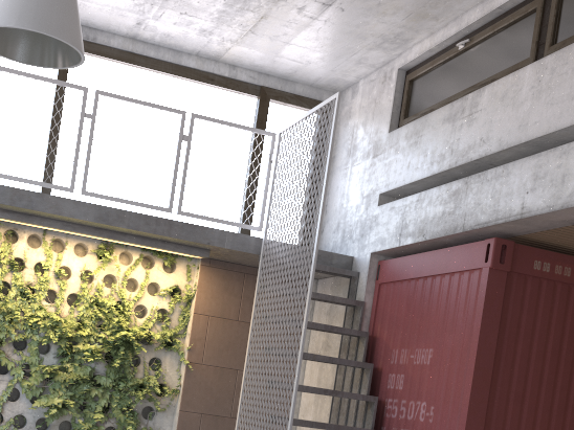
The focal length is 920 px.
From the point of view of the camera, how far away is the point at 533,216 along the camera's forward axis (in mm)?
6520

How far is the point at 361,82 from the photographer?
9.92m

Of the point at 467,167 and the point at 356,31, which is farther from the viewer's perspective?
the point at 356,31

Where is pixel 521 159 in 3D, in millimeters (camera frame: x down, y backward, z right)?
(-368, -6829, 1650)

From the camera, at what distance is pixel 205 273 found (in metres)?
9.42

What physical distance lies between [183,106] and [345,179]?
5.95ft

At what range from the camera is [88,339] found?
29.6 feet

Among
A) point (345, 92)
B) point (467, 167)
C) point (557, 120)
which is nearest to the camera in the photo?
point (557, 120)

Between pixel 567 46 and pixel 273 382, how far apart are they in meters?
3.34

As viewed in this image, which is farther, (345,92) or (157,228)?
(345,92)

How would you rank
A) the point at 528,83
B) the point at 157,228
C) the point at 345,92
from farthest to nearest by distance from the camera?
the point at 345,92, the point at 157,228, the point at 528,83

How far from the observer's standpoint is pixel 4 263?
8860mm

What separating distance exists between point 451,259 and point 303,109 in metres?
3.29

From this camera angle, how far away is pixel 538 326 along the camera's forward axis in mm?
7176

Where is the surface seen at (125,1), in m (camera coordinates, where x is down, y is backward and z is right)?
(-1.89, -8.83, -1.47)

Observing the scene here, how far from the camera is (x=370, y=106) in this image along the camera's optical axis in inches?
377

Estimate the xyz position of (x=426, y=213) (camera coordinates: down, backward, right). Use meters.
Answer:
(0.01, -7.95, 1.17)

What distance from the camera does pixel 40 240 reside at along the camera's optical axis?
916 centimetres

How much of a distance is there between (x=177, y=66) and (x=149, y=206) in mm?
1962

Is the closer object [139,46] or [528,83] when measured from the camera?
[528,83]

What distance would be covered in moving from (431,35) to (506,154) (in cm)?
188

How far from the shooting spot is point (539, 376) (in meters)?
7.12

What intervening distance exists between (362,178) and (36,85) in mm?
3313
